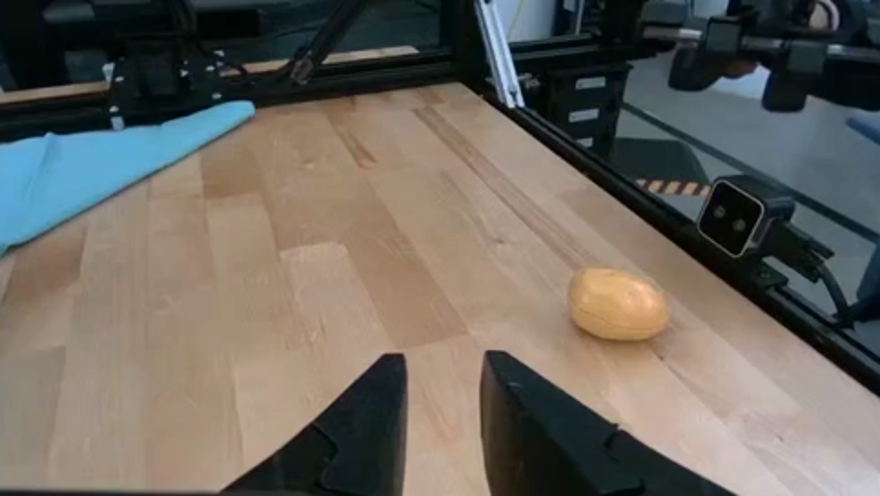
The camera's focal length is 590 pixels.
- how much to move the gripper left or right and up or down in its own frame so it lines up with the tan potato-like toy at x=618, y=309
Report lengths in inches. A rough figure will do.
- 5 in to the right and 3 in down.
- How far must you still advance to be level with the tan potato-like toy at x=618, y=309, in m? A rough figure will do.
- Approx. 0.21 m.
